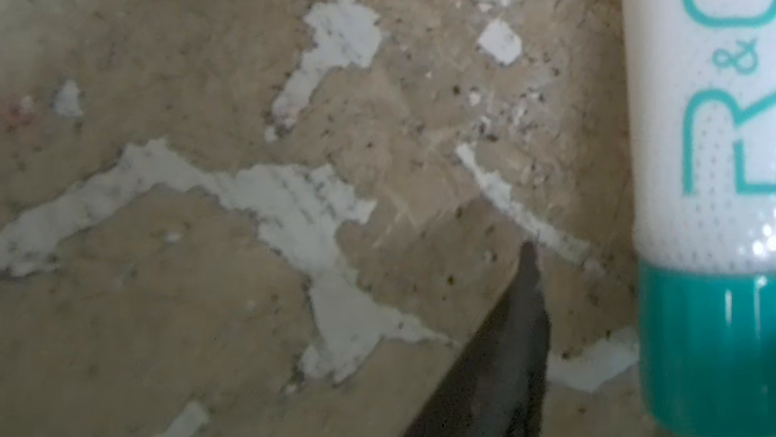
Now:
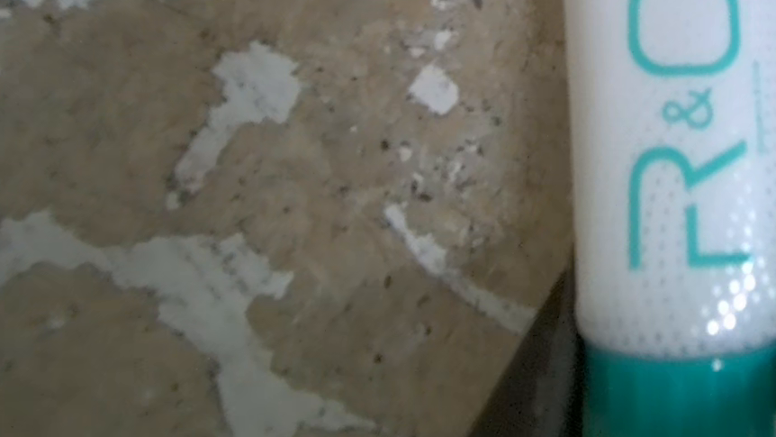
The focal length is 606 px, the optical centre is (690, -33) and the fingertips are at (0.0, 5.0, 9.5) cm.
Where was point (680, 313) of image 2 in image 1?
[728, 234]
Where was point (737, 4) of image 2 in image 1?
out of view
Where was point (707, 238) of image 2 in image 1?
[753, 169]
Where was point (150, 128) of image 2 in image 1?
[251, 69]
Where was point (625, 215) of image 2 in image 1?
[679, 148]
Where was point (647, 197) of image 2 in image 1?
[699, 132]
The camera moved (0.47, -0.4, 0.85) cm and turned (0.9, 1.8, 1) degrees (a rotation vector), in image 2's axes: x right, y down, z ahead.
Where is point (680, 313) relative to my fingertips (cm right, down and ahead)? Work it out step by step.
Match in image 1: (728, 234)
Lens distortion: small
Corrected for the turn = (728, 234) rotated by (-0.9, -1.8, -1) degrees = (714, 244)
Disparity in y = 244 - 313 = -69 px
Pixels from centre = 244 - (-33) = 277 px
Depth = (focal length * move down - pixels from centre * move ahead) / disparity = (606 * (-0.4) - 277 * 0.85) / (-69) = (-242.4 - 235.45) / (-69) = -477.85 / (-69) = 6.9 cm
Right of the camera ≈ -0.1 cm
Down from the camera ≈ 3.7 cm
From the fingertips = (right, down, depth) - fingertips = (-0.1, 3.7, 6.9) - (0.0, 5.0, 9.5) = (-0.1, -1.3, -2.6) cm
If I closed now, would that point be between the fingertips? no
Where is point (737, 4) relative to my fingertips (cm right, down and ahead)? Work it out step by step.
Match in image 1: out of view, so can't triangulate
Depth by eye ≈ 8.5 cm
Right of the camera = (x - centre x) * depth / focal length = (737 - 690) * 8.5 / 606 = 0.7 cm
Down from the camera = (y - centre y) * depth / focal length = (4 - (-33)) * 8.5 / 606 = 0.5 cm
From the fingertips = (right, down, depth) - fingertips = (0.7, 0.5, 8.5) - (0.0, 5.0, 9.5) = (0.7, -4.5, -1.0) cm
If I closed now, would that point be between the fingertips? no
